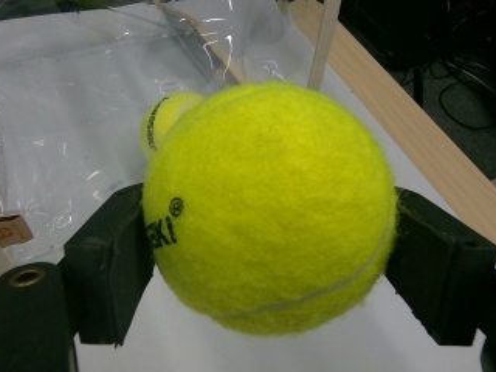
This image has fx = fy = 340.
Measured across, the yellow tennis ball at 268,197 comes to 57 mm.
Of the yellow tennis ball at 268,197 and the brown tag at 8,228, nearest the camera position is the yellow tennis ball.
